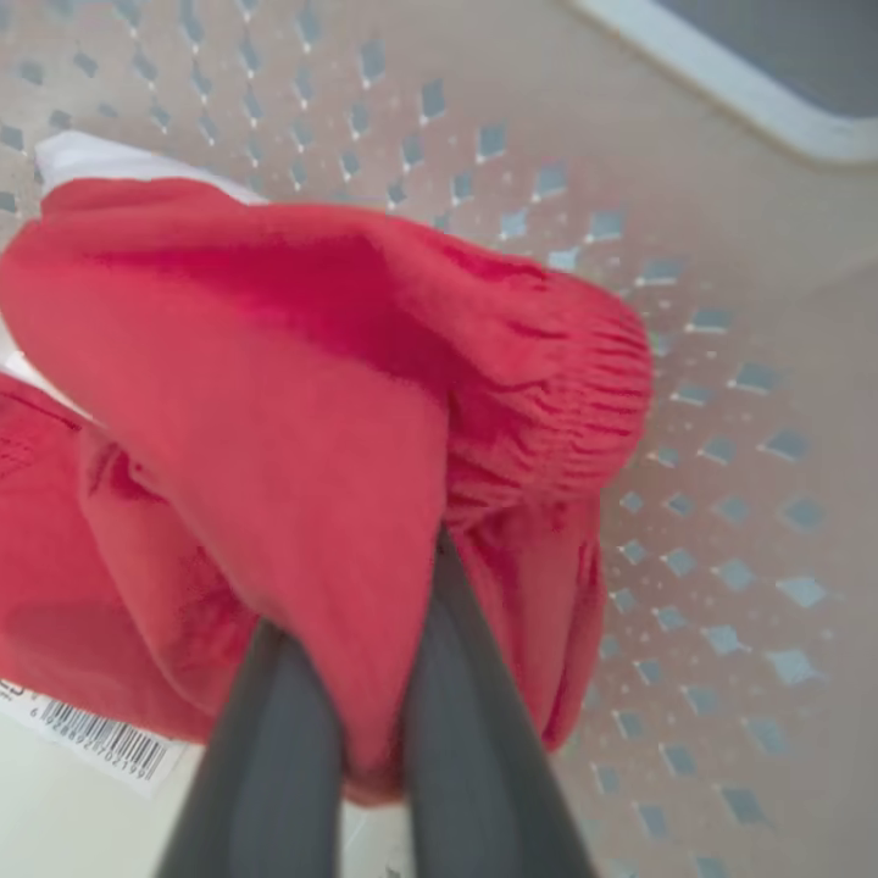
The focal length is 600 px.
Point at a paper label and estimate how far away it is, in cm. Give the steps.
Location: (133, 754)
Endpoints: (0, 712), (169, 771)
Apparent size = √((169 - 0)² + (771 - 712)²) = 179 px
Physical size ≈ 5.5 cm
Distance from the camera = focal length × physical size / apparent size = 600 × 5.5 / 179 = 18.4 cm
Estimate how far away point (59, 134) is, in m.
0.145
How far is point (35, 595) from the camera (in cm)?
16.7
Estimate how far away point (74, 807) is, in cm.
18.1
